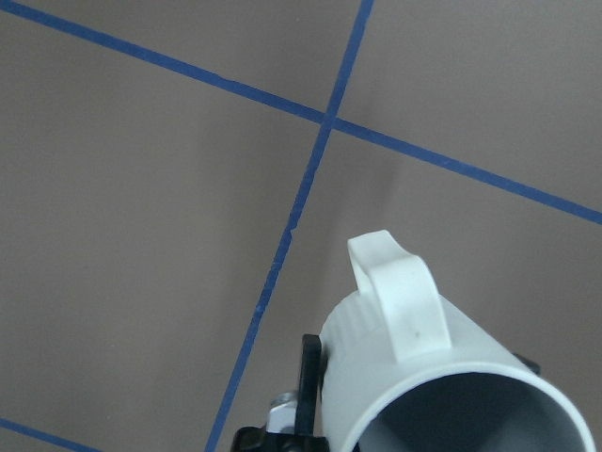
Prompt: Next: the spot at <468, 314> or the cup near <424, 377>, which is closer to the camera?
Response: the cup near <424, 377>

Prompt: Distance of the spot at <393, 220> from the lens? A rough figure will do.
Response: 0.39m

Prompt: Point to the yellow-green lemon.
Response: not in view

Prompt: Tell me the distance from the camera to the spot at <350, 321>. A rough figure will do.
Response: 0.18m

